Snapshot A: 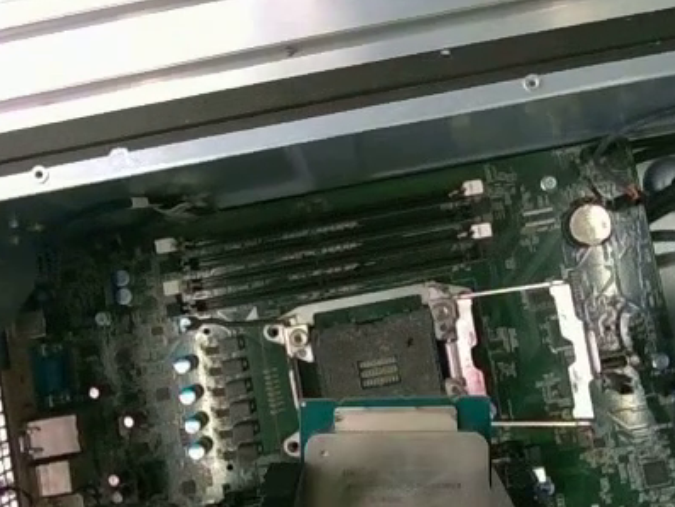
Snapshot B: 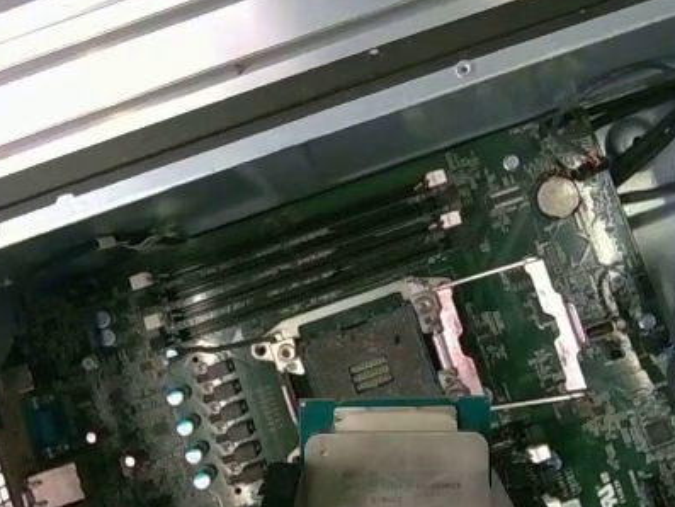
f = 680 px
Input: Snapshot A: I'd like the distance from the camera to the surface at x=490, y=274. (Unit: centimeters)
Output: 32.7 cm
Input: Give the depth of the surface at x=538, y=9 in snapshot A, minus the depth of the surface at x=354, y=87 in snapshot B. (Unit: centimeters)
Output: 16.7 cm
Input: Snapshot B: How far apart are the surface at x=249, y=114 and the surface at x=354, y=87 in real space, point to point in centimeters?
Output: 3.0 cm
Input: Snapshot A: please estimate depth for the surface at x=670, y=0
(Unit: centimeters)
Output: 34.5 cm
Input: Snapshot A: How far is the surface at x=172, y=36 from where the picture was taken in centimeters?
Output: 36.7 cm
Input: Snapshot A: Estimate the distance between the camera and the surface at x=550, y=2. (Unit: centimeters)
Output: 35.3 cm
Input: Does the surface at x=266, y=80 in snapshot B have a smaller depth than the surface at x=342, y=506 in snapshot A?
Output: No
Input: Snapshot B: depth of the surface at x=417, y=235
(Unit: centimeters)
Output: 32.7 cm
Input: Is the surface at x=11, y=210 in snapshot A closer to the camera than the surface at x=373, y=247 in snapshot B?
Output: Yes
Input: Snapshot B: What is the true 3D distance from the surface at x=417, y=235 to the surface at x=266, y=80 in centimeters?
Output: 11.9 cm
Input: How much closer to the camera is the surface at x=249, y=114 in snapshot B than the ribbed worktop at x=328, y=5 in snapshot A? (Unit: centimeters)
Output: 17.7 cm
